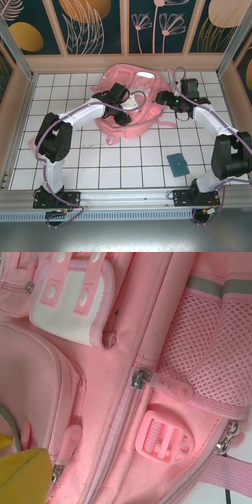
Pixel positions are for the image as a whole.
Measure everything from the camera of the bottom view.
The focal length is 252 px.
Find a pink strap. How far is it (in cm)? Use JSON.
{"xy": [230, 473], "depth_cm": 21.3}
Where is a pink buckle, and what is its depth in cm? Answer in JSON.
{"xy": [164, 438], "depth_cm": 17.8}
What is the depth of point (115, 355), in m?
0.18
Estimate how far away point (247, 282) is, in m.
0.16
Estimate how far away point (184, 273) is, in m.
0.17
